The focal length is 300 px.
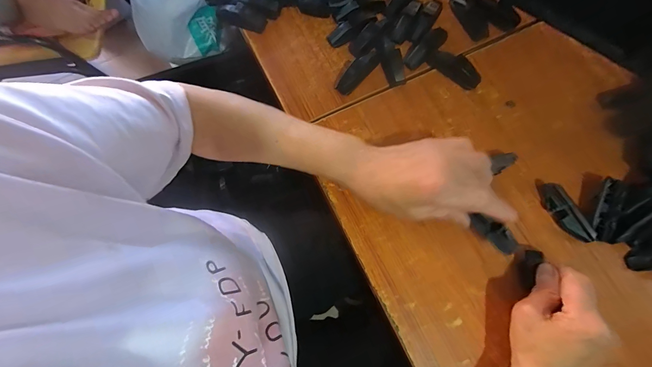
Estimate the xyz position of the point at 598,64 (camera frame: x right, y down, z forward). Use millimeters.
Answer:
(368, -161, 411)

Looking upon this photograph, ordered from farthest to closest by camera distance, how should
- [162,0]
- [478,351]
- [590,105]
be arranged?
[162,0] > [590,105] > [478,351]

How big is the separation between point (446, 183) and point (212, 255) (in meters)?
0.223

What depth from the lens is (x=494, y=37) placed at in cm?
41.8

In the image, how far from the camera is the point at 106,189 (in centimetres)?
19.9

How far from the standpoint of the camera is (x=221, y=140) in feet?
1.049

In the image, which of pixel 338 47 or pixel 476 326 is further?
pixel 338 47

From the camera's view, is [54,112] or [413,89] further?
[413,89]

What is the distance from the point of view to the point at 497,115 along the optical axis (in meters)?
0.386

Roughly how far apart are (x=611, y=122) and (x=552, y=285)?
238 mm

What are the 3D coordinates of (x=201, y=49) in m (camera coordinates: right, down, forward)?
(-0.313, -0.338, 0.763)

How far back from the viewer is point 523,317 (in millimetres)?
280

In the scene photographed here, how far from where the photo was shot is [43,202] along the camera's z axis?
0.536 feet

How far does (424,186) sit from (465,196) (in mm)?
37

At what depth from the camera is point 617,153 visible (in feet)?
1.200

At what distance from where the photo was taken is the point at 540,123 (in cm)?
38.6

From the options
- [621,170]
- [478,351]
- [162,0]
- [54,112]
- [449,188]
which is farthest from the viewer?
[162,0]

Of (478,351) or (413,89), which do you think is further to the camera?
(413,89)

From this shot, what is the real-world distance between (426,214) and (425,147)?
6.6cm

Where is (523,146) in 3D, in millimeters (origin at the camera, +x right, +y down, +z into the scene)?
(244, -45, 375)

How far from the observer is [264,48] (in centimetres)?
41.3

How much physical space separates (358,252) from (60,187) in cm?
26.1

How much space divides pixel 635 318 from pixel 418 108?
32.4 cm
